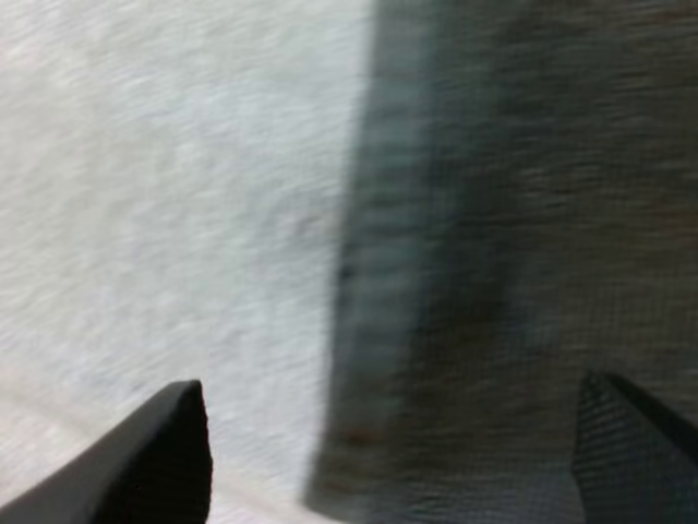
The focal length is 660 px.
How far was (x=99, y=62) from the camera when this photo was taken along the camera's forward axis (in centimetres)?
19.1

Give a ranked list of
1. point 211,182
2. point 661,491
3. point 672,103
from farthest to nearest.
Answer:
point 211,182
point 672,103
point 661,491

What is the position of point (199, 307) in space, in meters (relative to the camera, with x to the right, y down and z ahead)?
(-0.047, 0.010, 0.197)

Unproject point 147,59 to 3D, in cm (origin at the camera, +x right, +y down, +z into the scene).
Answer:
(-5.8, -5.9, 18.6)

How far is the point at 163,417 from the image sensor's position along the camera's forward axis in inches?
3.64

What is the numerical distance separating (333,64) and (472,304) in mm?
70

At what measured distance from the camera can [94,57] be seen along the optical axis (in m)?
0.191

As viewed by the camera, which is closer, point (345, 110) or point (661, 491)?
point (661, 491)

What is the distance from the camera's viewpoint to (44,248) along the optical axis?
21.2 cm

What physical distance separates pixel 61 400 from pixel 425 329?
0.424ft

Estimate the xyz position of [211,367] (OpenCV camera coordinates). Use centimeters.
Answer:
(-4.4, 2.9, 20.0)

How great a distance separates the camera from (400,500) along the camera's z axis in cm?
18.7

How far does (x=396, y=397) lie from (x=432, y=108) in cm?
7.7

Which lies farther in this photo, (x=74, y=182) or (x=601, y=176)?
(x=74, y=182)

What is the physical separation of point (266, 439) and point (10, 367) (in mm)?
97

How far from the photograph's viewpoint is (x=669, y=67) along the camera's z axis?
14.4 centimetres

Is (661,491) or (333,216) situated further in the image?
(333,216)

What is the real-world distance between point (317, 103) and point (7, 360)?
142mm

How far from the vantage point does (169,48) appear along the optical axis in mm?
183

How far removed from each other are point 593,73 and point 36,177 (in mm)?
163

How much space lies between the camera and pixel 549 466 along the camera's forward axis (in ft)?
0.559

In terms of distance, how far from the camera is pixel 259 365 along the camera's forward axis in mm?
194

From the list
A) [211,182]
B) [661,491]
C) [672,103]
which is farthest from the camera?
[211,182]
